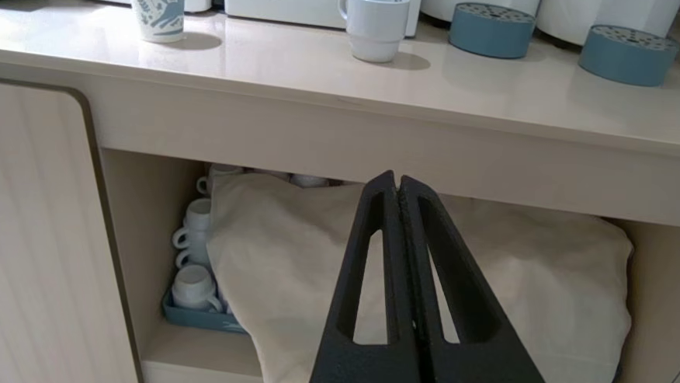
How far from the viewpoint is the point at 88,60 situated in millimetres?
548

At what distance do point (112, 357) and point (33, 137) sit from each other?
1.247ft

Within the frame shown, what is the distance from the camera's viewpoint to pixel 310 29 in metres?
0.743

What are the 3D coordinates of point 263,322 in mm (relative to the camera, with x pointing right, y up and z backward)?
(-124, -212, -819)

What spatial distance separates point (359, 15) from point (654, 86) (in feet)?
1.404

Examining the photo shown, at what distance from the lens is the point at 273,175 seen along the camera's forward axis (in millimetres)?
899

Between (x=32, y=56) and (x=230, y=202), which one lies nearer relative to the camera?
(x=32, y=56)

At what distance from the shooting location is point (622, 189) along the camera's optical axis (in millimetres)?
567

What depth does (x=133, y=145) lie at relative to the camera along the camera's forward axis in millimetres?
606

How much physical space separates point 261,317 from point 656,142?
60.5cm

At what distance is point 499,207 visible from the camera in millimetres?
856

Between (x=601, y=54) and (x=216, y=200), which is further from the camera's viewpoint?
(x=216, y=200)

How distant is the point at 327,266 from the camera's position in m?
0.821

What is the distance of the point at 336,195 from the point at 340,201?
16 mm

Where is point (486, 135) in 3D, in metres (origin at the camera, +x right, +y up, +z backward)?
(0.160, 0.061, -0.549)

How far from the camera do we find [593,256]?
82.8cm

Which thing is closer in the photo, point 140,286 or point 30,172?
point 30,172
